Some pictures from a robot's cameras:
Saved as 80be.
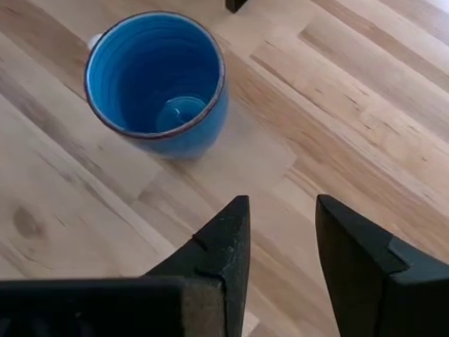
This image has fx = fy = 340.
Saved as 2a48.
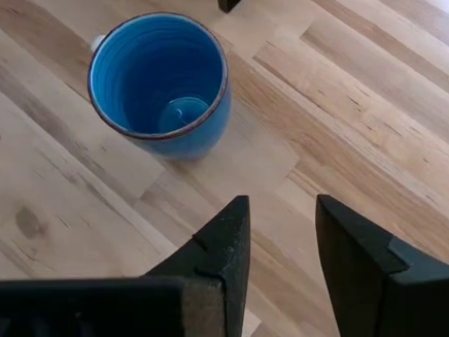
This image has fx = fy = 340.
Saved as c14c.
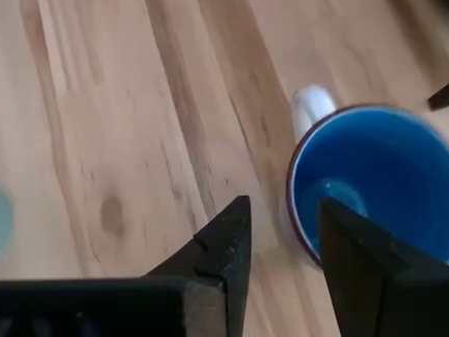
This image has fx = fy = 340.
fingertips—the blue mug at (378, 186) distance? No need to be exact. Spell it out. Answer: Five inches
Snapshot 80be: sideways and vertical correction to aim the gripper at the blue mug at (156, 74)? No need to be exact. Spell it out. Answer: Left by four inches / up by one inch
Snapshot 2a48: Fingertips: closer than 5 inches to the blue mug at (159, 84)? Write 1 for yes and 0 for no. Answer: 0
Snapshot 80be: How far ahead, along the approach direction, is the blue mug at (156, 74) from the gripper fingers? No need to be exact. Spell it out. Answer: Seven inches
